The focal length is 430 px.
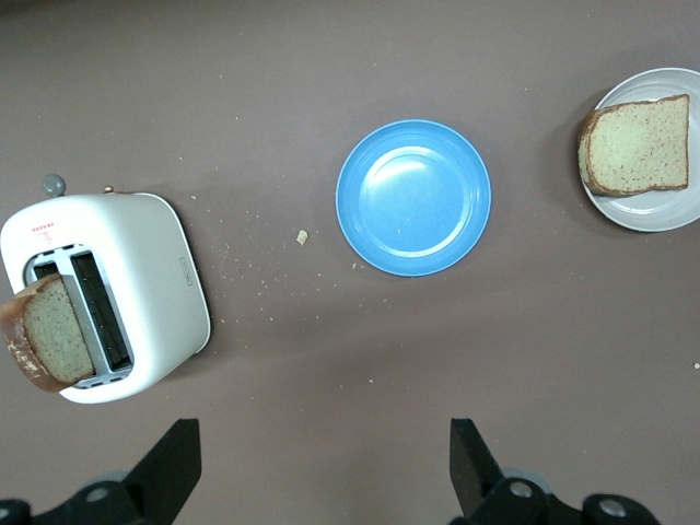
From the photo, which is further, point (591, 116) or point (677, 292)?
point (677, 292)

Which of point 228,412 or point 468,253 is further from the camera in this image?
point 228,412

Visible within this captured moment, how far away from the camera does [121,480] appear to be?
0.367 ft

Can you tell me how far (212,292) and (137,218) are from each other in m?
0.158

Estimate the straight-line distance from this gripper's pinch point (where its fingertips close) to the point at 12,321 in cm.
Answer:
36.5

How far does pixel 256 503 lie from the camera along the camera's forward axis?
644 millimetres

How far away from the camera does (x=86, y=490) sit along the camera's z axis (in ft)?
0.339

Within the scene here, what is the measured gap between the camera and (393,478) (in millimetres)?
628

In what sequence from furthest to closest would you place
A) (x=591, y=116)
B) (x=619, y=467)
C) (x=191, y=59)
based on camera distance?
1. (x=619, y=467)
2. (x=191, y=59)
3. (x=591, y=116)

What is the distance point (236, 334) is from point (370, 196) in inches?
10.66

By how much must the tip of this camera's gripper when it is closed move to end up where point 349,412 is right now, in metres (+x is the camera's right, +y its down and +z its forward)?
(0.004, 0.150, 0.452)

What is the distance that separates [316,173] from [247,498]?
1.633ft

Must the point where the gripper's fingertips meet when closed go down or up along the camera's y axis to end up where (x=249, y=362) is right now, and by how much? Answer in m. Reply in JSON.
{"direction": "down", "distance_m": 0.076}

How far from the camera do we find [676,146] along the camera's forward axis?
519 millimetres

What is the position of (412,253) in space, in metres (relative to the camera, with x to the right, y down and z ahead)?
(0.079, -0.018, 0.569)

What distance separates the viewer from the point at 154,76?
1.826ft

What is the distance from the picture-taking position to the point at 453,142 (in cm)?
53.9

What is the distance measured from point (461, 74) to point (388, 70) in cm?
9.3

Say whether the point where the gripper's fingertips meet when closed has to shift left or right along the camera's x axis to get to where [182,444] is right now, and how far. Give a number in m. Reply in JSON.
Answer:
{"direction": "left", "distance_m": 0.044}

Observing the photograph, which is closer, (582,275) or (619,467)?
(582,275)

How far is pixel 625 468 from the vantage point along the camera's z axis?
61.1 centimetres

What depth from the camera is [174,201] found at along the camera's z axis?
580 millimetres

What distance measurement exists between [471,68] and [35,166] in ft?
1.980

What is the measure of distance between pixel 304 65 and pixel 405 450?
0.555 m

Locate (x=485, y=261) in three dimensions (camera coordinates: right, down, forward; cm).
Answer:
(17.9, -0.7, 57.7)

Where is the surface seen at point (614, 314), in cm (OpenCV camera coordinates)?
(35.9, 6.6, 58.0)

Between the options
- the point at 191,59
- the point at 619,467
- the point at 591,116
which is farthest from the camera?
the point at 619,467
